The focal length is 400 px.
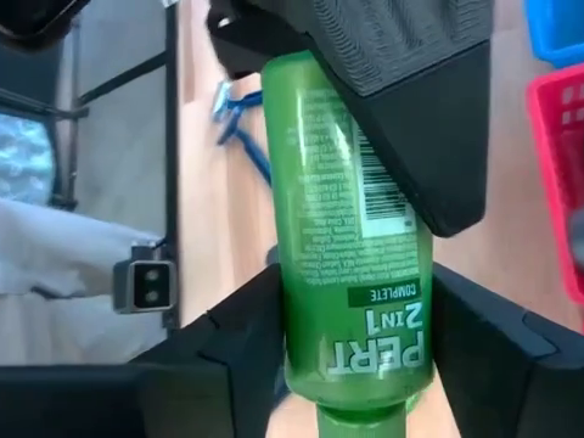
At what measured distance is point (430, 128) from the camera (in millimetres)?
75

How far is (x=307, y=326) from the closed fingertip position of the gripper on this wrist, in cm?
2.4

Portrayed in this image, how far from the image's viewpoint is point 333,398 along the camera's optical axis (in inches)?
3.47

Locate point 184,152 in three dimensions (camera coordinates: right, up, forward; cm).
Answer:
(-10.8, 6.7, 40.9)

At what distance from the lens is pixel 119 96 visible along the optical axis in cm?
202.7

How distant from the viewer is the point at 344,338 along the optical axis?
87 millimetres

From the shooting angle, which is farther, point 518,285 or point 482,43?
point 518,285

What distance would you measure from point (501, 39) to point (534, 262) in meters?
0.150

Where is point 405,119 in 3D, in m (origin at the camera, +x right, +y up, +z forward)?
(0.022, 0.019, 0.073)

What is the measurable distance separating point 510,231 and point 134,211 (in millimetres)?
1800

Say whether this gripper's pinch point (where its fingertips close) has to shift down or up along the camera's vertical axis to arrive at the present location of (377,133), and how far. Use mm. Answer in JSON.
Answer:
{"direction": "up", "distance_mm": 35}

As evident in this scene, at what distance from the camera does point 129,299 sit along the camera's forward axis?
0.345 meters

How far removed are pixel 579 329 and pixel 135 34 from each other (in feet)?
7.457

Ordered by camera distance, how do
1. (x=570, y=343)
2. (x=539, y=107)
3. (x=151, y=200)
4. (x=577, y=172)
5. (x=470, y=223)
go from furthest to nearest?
(x=151, y=200) → (x=577, y=172) → (x=539, y=107) → (x=470, y=223) → (x=570, y=343)

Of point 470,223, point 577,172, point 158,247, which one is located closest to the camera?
point 470,223

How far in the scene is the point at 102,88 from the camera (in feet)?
6.965

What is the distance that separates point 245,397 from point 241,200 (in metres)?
0.298

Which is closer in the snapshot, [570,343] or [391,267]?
[570,343]

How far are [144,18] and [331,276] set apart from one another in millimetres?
2291

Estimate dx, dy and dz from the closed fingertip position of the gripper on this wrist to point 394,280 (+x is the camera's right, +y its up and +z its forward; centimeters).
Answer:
(0.4, 0.5, -2.2)

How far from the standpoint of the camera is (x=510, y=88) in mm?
248

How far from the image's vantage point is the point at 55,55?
2.374 m

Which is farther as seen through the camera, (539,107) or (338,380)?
(539,107)

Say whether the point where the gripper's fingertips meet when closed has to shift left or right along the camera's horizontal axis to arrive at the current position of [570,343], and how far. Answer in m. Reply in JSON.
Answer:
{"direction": "right", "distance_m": 0.025}

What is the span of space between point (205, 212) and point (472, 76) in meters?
0.331

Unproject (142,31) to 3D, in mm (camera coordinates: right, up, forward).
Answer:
(-731, 927, 2000)

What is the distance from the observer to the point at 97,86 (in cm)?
215.5
